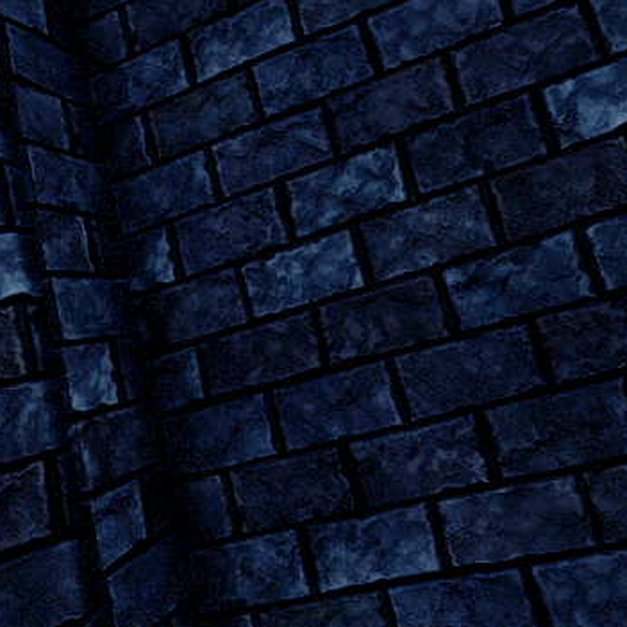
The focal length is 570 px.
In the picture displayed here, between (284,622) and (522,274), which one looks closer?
(522,274)

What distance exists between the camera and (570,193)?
135 cm

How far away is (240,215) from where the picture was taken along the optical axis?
1.70 m

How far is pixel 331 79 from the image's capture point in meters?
1.58

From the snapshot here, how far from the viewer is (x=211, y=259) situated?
1740 mm

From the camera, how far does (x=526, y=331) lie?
141 centimetres

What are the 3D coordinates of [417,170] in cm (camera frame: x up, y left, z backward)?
(39, -28, -149)

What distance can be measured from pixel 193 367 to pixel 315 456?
45 centimetres

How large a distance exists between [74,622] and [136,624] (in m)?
0.18

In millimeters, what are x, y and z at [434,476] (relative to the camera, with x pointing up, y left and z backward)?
(-410, -321, -1513)

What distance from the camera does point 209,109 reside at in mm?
1727

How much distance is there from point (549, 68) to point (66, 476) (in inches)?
61.9

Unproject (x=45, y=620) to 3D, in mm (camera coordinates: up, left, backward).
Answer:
(-661, 576, -1434)

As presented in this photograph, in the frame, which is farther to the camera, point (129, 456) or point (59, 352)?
point (129, 456)

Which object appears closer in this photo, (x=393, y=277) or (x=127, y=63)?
(x=393, y=277)

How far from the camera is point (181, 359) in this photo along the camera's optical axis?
70.4 inches

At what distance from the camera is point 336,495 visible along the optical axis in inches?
63.7

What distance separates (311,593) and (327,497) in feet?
0.84

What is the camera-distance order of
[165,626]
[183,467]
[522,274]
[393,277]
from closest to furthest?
[522,274], [393,277], [165,626], [183,467]

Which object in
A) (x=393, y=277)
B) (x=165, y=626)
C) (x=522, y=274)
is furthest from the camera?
(x=165, y=626)

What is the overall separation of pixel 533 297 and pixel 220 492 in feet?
3.39

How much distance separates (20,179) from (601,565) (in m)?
1.76

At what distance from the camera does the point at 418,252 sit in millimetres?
1503
